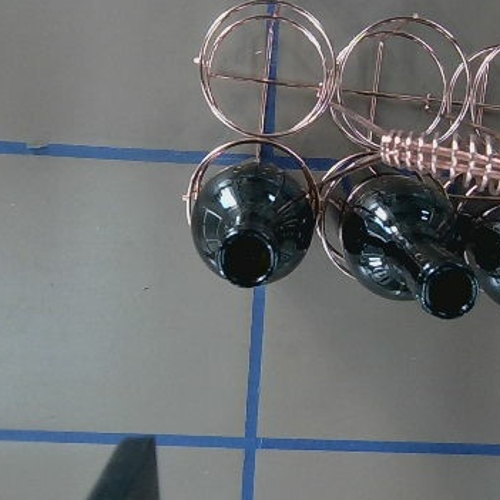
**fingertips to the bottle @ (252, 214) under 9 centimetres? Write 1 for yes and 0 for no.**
0

